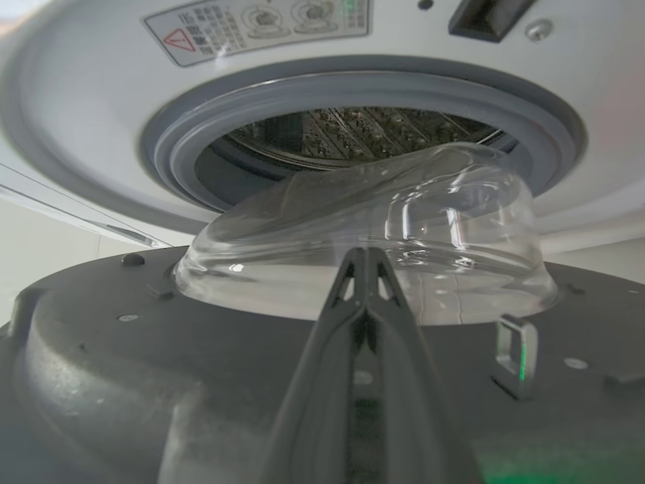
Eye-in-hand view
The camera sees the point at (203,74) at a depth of 16 cm.
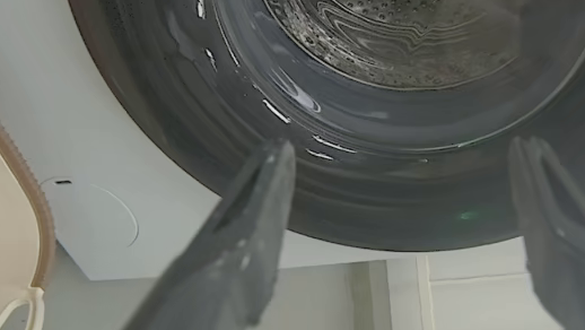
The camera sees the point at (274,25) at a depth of 50 cm.
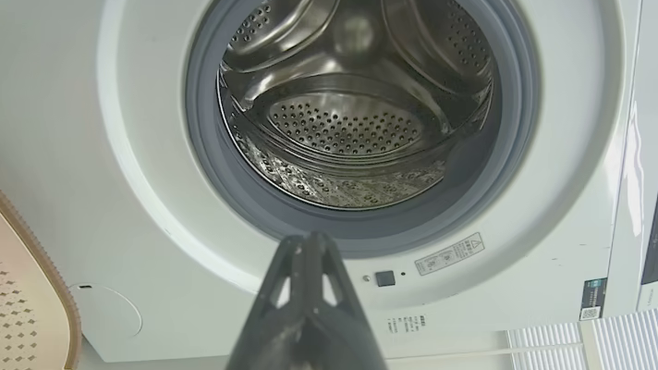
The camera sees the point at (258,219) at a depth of 53 cm.
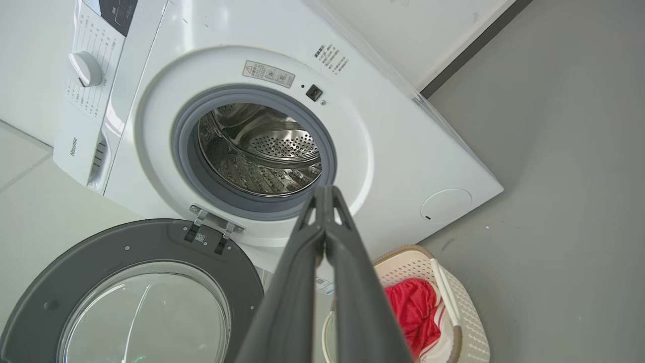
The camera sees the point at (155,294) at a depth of 51 cm.
